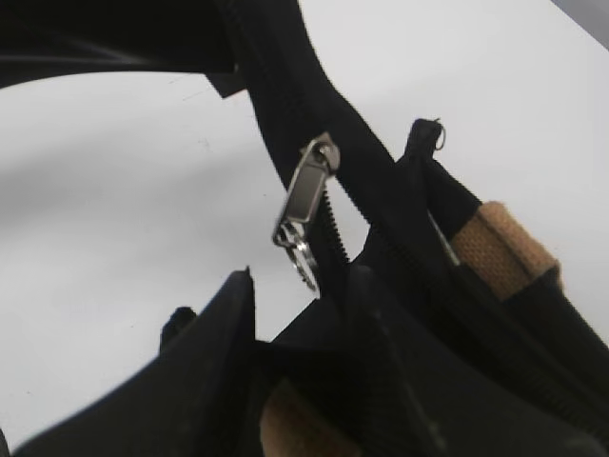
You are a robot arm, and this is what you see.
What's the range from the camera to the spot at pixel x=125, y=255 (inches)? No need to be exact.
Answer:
Around 14 in.
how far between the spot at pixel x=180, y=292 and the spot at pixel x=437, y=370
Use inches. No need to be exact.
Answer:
approx 11 in
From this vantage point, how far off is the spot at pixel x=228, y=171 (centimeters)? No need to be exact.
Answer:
About 38 cm.
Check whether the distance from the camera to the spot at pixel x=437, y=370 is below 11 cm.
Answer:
yes
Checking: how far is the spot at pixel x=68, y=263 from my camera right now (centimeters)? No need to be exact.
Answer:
That's 35 cm.
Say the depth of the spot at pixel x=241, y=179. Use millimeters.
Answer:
Looks like 372 mm.
